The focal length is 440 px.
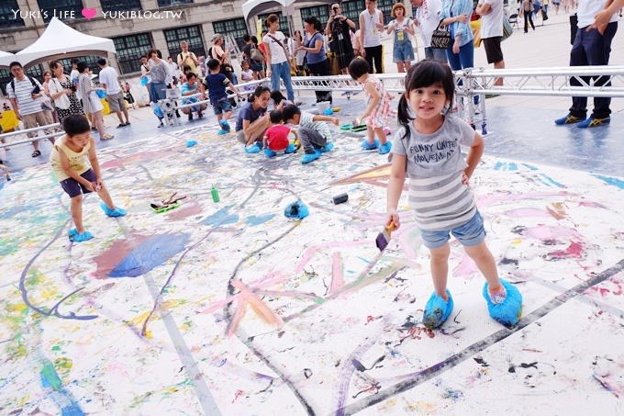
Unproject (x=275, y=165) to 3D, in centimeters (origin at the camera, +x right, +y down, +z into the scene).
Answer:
(-48, -55, 584)

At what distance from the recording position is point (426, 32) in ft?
23.7

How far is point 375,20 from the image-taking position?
330 inches

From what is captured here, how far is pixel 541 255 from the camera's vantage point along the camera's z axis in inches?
105

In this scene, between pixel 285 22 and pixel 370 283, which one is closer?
pixel 370 283

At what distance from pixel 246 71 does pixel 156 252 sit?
11453 millimetres

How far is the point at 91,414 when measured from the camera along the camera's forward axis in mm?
2066

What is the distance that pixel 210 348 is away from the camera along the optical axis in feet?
7.89

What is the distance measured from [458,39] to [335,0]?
7.08 metres

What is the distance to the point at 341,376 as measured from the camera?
205cm

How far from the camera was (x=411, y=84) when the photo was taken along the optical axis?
189 centimetres

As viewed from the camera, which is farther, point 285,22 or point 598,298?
point 285,22

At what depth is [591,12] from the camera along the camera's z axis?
4457 millimetres

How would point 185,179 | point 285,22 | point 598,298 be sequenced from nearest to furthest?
point 598,298
point 185,179
point 285,22

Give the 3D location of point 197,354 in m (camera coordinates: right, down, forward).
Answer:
(-0.61, 0.78, 2.38)

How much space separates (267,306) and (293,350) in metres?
0.48

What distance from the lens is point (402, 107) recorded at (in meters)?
2.01

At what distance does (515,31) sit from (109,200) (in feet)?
66.1

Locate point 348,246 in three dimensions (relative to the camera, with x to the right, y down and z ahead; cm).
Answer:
(27, 28, 328)

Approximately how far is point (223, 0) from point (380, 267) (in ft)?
113

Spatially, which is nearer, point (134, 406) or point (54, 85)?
point (134, 406)

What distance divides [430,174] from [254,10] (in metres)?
13.7

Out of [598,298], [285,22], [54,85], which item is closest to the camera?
[598,298]
